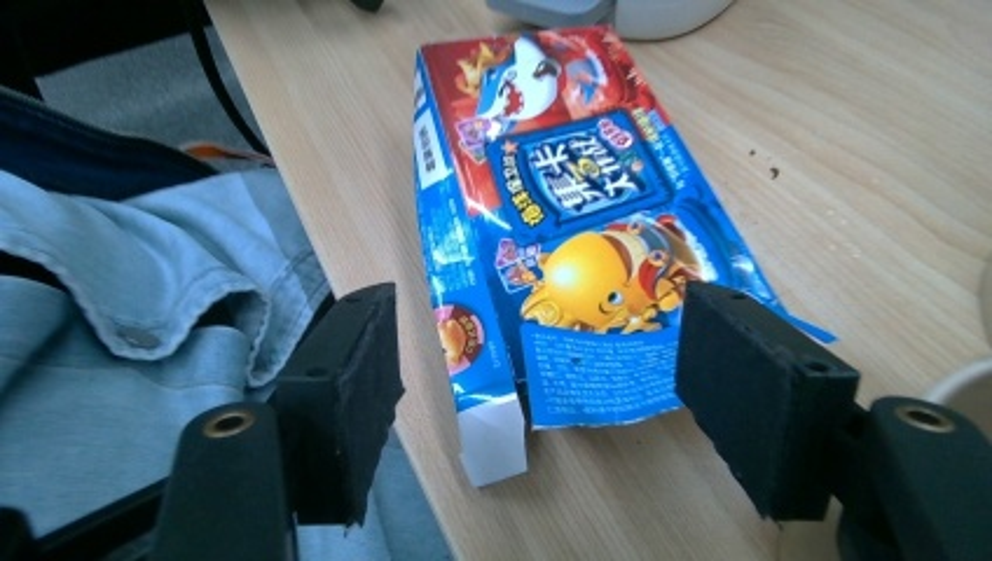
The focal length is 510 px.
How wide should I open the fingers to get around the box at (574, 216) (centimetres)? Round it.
11 centimetres

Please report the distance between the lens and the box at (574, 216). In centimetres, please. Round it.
19 centimetres

